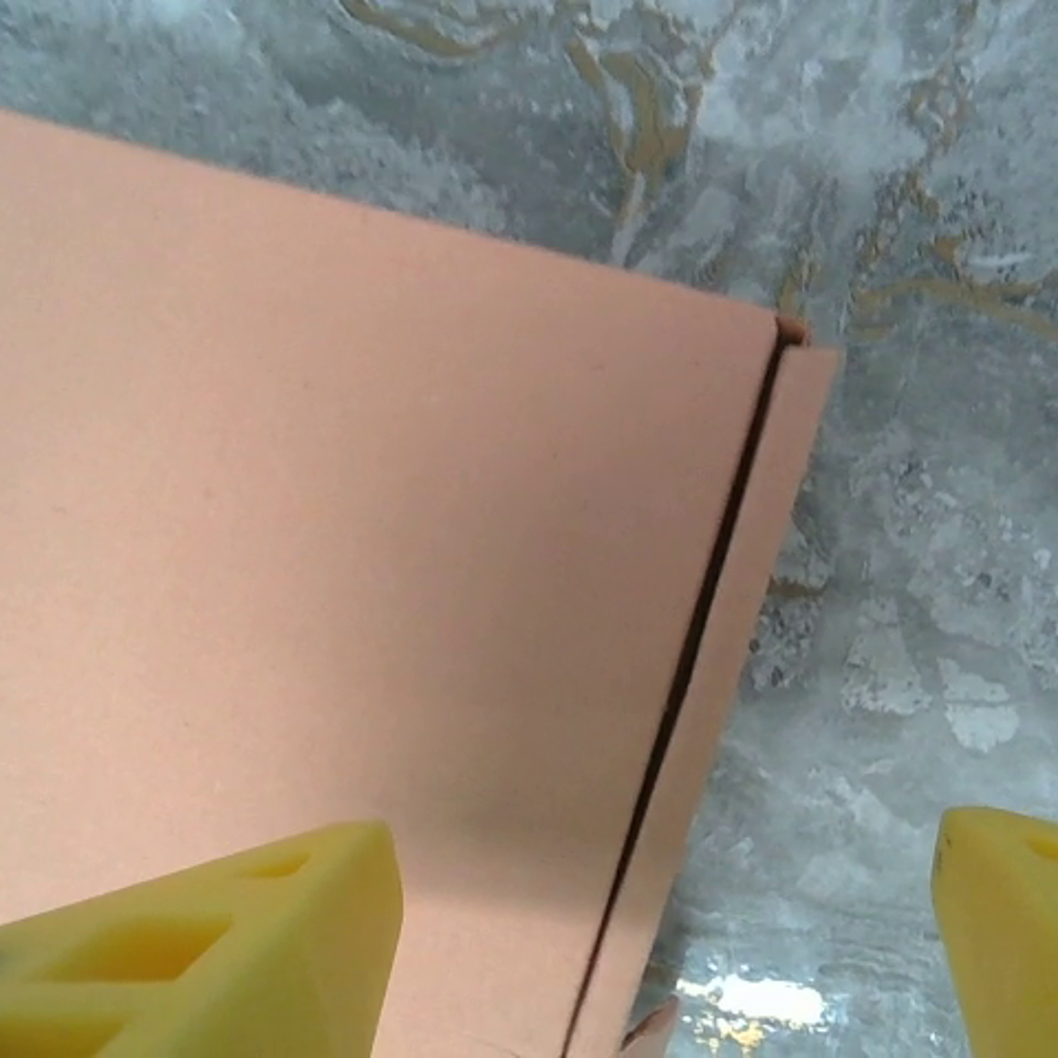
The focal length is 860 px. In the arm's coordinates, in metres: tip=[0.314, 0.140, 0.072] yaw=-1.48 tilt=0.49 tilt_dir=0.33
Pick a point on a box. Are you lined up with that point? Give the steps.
Box: pixel (355, 512)
Going straight down, the gripper lands at: (705, 741)
Gap right in the image ≈ -0.034 m
Gap up in the image ≈ 0.038 m
Image right, in the arm's axes = (cos(yaw), sin(yaw)) = (cos(-1.48), sin(-1.48)) = (0.091, -0.996)
Image up, in the arm's axes = (-sin(yaw), cos(yaw)) = (0.996, 0.091)
Move = gap right × image right + gap up × image up = -0.034 × (0.091, -0.996) + 0.038 × (0.996, 0.091) = (0.035, 0.037) m
Target = tip + move = (0.314, 0.140) + (0.035, 0.037) = (0.349, 0.177) m
Distance to move = √(0.035² + 0.037²) = 0.051 m
Lined up (within 0.02 m)? 0.051 ≥ 0.02, so no
